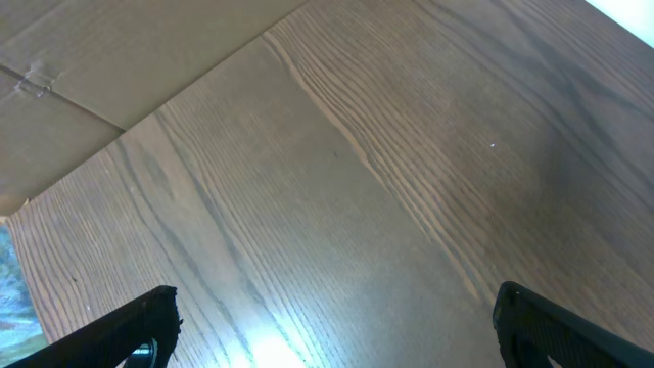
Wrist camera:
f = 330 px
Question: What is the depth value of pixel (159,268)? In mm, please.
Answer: 410mm.

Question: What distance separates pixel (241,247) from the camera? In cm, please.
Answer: 40.0cm.

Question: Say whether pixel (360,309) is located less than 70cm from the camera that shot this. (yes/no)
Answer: Yes.

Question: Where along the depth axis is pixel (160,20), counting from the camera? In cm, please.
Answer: 39.5cm.

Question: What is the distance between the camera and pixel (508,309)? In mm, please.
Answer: 90mm.

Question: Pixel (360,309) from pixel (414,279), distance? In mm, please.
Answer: 67mm.

